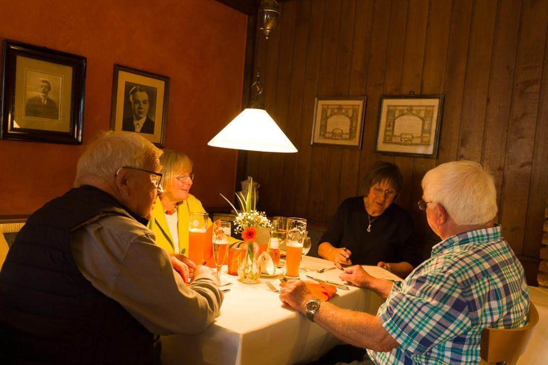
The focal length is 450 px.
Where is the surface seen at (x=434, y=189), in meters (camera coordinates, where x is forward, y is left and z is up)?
(1.40, -0.50, -0.02)

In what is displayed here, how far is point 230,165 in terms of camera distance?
4.04 m

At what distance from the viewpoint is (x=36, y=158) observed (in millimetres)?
2604

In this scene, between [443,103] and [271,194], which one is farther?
[271,194]

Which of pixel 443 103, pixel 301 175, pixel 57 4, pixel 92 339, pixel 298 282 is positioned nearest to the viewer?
pixel 92 339

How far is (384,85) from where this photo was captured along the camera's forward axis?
330cm

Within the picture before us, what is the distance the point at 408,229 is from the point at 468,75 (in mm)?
1093

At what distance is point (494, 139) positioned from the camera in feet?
9.41

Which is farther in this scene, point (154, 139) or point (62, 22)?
point (154, 139)

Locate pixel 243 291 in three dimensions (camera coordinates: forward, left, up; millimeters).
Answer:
(1663, 111, -400)

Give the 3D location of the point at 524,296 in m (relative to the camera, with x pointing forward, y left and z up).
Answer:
(1.36, -0.76, -0.34)

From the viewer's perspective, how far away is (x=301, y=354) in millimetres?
1579

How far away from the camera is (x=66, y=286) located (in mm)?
1153

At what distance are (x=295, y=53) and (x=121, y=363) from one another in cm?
305

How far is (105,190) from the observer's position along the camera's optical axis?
4.36ft

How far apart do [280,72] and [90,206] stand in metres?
2.88

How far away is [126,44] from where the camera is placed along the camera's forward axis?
3014mm

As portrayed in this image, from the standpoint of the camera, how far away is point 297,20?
375cm

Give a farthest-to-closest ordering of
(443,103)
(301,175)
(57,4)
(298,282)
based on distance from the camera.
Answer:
(301,175) > (443,103) > (57,4) > (298,282)

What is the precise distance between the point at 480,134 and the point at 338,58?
1226 mm

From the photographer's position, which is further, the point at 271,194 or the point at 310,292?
the point at 271,194

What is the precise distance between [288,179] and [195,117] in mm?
918

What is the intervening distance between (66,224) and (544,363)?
6.11 feet
